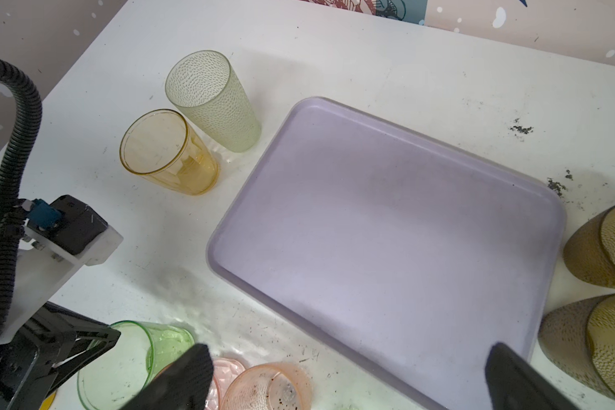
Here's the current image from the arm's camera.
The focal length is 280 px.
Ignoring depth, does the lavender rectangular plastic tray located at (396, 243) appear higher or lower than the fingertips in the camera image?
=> The lavender rectangular plastic tray located at (396, 243) is higher in the camera image.
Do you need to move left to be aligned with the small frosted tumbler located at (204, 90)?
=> Yes.
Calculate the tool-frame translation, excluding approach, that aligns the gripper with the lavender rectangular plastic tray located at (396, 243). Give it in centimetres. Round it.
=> Move the gripper 6 cm right and 12 cm down.
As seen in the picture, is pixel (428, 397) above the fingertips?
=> No.
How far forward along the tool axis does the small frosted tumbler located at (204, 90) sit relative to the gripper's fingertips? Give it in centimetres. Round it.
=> 33 cm in the pointing direction.
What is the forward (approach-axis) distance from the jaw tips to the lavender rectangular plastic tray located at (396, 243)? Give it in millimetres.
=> That'd be 222 mm.
